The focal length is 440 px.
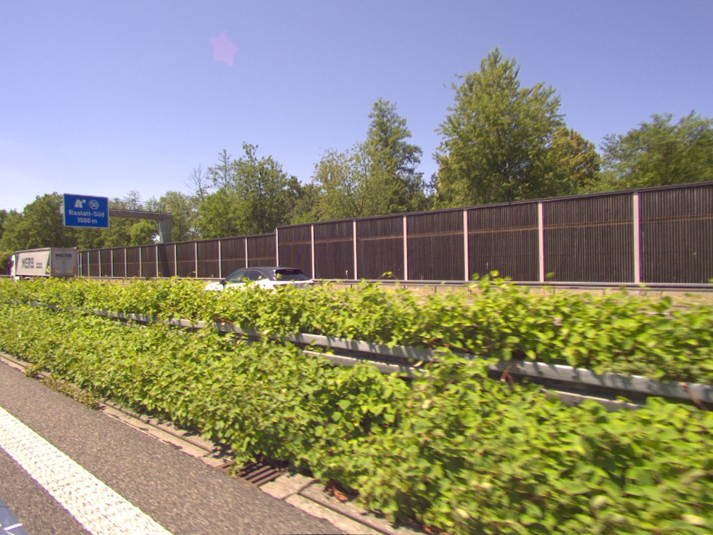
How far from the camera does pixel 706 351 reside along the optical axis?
292 cm

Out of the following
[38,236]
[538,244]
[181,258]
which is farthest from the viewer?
[38,236]

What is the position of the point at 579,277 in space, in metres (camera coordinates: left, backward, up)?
(-10.66, -21.99, -0.46)

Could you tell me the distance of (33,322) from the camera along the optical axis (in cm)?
881

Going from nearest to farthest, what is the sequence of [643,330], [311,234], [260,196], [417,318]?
1. [643,330]
2. [417,318]
3. [311,234]
4. [260,196]

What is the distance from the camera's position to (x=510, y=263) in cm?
2405

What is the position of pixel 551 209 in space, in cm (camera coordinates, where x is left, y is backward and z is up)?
(-964, -2267, 278)

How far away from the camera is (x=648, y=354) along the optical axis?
126 inches

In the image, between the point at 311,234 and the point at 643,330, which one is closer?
the point at 643,330

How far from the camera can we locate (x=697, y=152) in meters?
32.1

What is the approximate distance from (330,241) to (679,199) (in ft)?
64.7

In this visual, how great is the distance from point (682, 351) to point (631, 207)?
20594 millimetres

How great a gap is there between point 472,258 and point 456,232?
1.76m

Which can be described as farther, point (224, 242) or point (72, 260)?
point (72, 260)

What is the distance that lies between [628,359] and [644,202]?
67.7ft

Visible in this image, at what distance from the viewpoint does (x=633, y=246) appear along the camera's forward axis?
20.7 metres

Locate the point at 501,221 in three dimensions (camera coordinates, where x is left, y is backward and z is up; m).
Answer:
(-7.68, -24.24, 2.37)

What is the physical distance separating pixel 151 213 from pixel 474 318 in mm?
49210

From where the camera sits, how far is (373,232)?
29.4 meters

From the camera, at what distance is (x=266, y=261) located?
1425 inches

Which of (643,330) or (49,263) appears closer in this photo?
(643,330)

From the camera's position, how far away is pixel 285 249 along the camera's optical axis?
114 feet

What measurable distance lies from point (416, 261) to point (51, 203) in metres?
75.5
